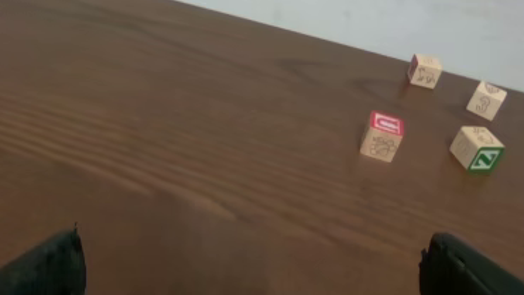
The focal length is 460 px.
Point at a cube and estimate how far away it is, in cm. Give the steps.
Location: (475, 148)
Edges: (459, 133), (495, 165)
Apparent span = √((495 − 459)² + (165 − 133)²) = 48 px
Physical span ≈ 4.4 cm
Depth = focal length × physical span ÷ apparent span = 460 × 4.4 ÷ 48 = 42.2 cm
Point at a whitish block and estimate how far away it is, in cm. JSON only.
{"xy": [487, 98], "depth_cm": 51.5}
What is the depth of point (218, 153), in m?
0.378
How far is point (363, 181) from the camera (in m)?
0.385
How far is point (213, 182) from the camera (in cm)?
34.8
